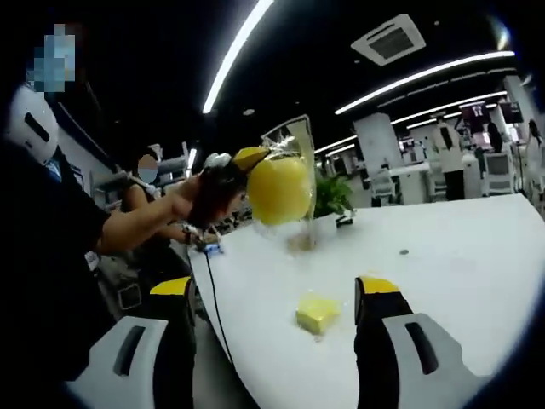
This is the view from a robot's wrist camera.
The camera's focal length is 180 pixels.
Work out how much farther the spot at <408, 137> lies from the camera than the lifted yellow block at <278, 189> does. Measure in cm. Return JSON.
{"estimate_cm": 395}
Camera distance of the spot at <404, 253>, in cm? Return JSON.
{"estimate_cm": 47}
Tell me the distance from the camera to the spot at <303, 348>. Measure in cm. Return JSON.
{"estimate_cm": 28}
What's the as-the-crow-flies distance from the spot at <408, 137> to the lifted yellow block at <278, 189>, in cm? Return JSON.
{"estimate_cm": 602}
